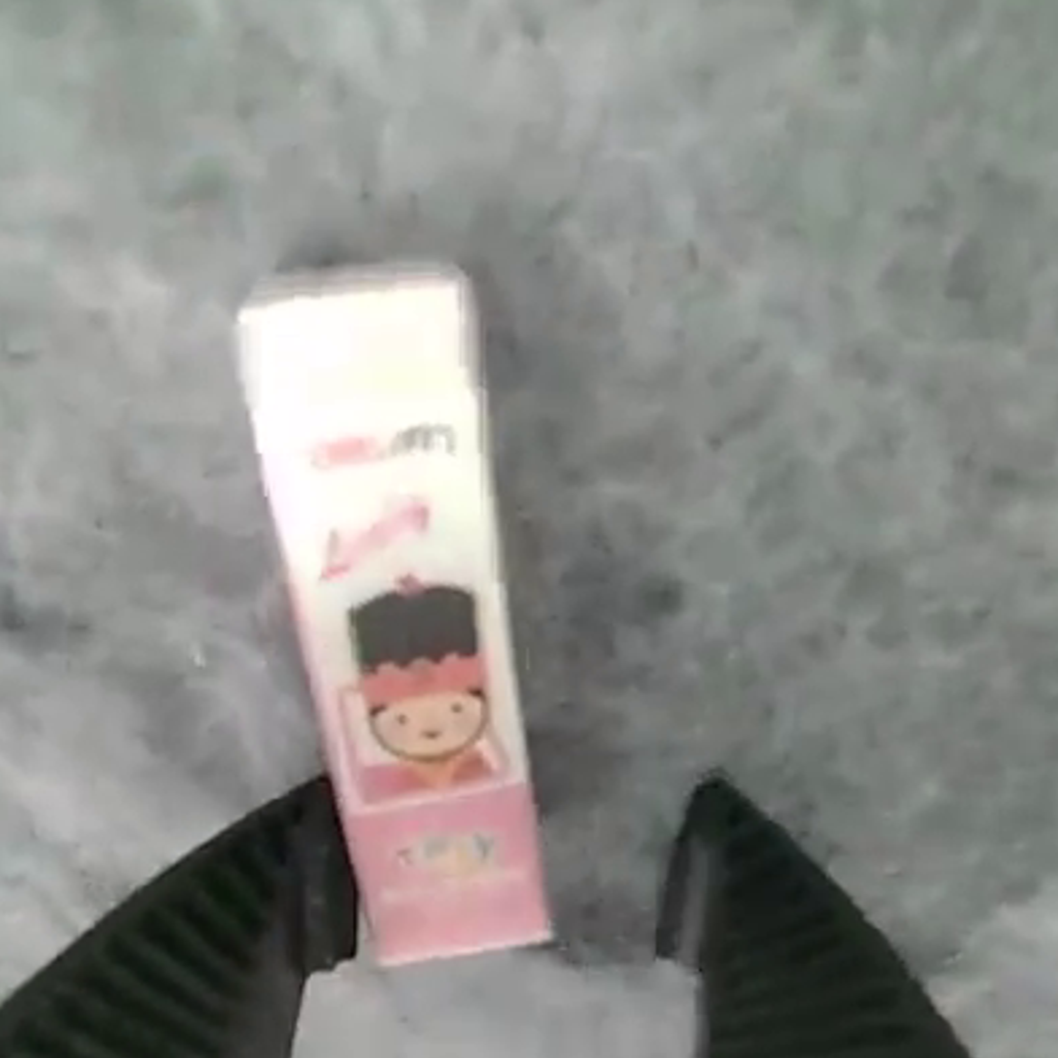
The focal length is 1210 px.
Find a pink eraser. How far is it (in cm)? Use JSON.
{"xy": [360, 357], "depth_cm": 8.5}
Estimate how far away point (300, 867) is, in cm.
10.9
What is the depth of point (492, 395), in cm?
10.2
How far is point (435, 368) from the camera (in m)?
0.09
